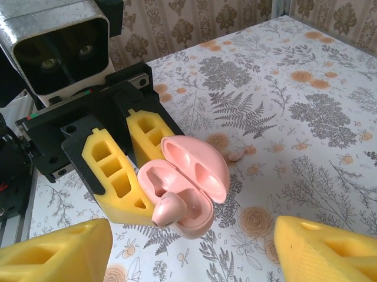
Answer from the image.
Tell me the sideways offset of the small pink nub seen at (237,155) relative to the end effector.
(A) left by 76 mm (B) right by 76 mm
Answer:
B
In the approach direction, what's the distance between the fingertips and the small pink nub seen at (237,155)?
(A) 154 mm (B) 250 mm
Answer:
B
